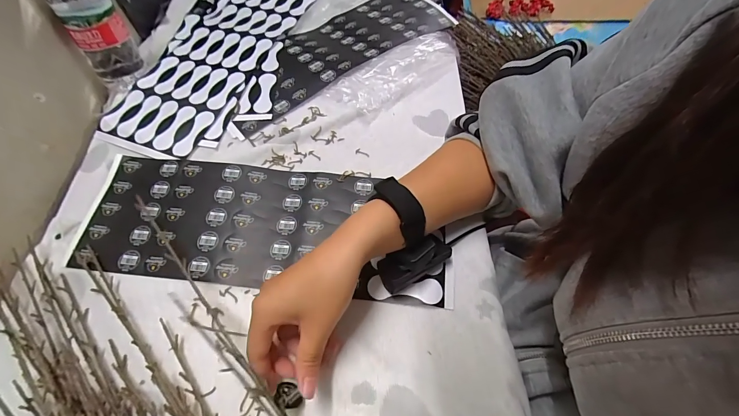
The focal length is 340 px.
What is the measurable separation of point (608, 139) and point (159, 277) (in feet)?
1.38

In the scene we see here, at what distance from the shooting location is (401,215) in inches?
11.44

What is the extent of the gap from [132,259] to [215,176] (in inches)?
4.85

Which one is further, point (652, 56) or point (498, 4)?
point (498, 4)

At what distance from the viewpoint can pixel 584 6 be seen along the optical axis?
99.8 cm

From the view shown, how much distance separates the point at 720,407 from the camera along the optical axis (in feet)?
0.49

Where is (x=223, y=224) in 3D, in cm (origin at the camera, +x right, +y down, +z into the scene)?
(-16.1, 1.8, 37.6)

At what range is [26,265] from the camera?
1.170 ft

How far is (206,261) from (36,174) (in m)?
0.25

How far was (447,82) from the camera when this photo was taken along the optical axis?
0.48 m

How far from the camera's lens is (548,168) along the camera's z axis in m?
0.29

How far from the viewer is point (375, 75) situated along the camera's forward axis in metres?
0.47

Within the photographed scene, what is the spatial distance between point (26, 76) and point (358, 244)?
44.1 cm

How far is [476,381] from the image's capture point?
30.5 centimetres

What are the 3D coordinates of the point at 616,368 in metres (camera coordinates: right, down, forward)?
(0.146, 0.095, 0.200)

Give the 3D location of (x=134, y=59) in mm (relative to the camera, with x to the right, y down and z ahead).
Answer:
(-343, -217, 496)

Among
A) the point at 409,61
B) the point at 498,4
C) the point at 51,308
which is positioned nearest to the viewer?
the point at 51,308

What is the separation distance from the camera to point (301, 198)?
0.39 metres

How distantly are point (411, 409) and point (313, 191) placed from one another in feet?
0.79

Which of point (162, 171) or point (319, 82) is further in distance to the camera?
point (319, 82)

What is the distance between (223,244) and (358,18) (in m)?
0.43

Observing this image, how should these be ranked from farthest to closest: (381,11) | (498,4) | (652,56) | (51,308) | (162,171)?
1. (498,4)
2. (381,11)
3. (162,171)
4. (51,308)
5. (652,56)
